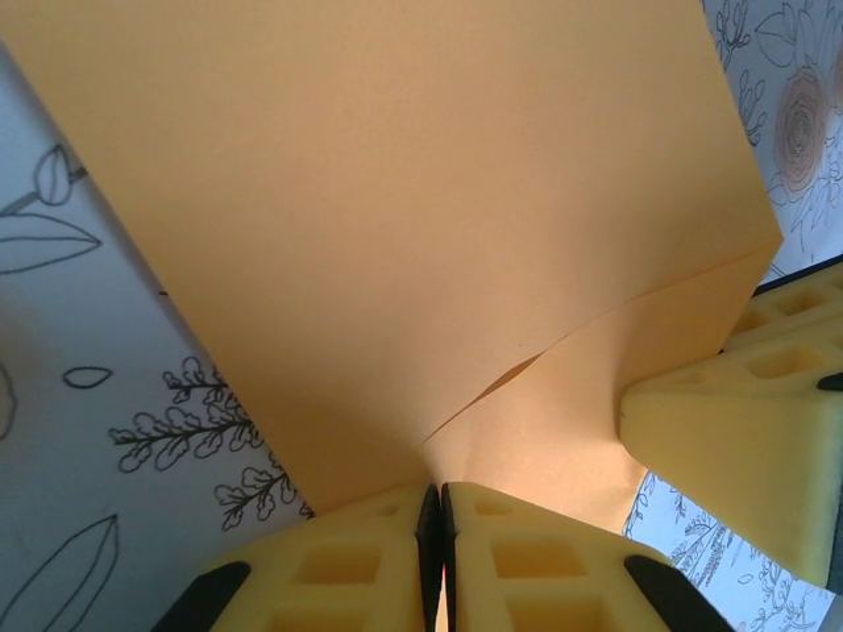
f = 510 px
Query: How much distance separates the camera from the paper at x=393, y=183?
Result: 7.8 cm
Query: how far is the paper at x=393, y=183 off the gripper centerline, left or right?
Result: Left: 0.7 cm
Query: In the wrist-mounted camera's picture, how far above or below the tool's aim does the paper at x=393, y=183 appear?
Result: Up: 5.6 cm
